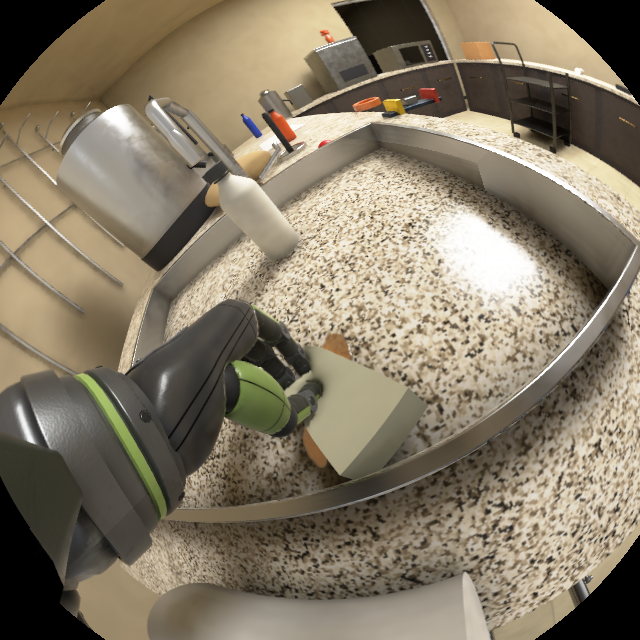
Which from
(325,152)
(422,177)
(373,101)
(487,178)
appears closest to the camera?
(487,178)

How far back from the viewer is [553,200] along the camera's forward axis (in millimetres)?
113

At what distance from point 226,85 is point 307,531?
152.91 inches

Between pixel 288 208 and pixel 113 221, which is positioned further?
pixel 113 221

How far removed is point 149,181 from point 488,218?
0.871 meters

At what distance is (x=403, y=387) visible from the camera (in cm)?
11.6

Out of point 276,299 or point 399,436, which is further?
point 276,299

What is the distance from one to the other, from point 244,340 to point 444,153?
334 millimetres

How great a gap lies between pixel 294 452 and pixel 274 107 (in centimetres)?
249.5

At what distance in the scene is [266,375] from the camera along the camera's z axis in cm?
10.6

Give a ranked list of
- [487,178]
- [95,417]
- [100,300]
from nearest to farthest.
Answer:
1. [95,417]
2. [487,178]
3. [100,300]

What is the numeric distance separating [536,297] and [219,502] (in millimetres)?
361

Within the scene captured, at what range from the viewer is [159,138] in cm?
50.8

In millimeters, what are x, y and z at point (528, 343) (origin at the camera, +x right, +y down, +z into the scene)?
(156, 18, 124)

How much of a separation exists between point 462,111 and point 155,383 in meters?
4.431

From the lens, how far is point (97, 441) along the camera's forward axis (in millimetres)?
31

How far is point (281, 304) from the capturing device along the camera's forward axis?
0.273 metres

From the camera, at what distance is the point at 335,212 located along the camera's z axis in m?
0.318

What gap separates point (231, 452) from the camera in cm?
20.5

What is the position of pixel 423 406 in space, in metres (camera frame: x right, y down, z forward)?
(0.062, 0.052, 0.123)

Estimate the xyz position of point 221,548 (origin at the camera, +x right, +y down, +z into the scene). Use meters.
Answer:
(-0.106, 0.246, 0.146)

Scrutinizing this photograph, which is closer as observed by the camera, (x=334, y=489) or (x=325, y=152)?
(x=334, y=489)

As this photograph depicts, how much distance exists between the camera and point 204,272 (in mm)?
457
